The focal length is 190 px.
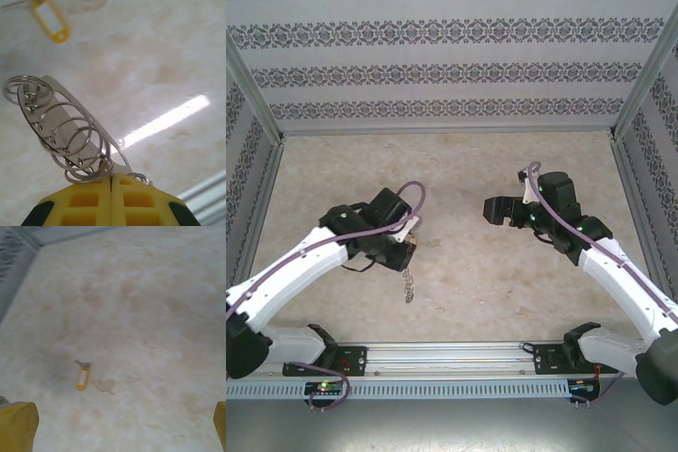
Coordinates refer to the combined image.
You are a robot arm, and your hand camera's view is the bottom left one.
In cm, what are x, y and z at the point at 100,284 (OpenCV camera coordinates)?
(-3.1, -13.8, 47.5)

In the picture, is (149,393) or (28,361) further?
(28,361)

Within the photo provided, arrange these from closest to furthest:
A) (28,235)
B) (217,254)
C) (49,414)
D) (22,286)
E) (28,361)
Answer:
(217,254) → (49,414) → (28,361) → (22,286) → (28,235)

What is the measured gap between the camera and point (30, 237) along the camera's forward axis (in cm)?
76.6

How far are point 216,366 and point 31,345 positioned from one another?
463 mm

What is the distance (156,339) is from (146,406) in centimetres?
11.6

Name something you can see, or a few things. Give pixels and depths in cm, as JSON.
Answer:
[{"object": "worktop", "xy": [163, 320], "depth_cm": 34.0}]

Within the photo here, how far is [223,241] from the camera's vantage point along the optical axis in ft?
1.109

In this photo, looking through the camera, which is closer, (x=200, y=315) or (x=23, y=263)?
(x=200, y=315)

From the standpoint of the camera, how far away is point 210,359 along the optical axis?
27.2 cm

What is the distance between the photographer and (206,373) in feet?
0.877

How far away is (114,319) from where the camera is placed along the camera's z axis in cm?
40.5

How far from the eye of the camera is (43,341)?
50.5cm

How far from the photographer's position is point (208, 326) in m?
0.292

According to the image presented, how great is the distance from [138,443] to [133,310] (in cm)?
24.7

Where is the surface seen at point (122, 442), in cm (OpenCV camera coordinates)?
(1.5, 16.7, 29.4)

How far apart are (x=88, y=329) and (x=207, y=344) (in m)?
0.256

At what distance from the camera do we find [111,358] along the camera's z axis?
37.0cm
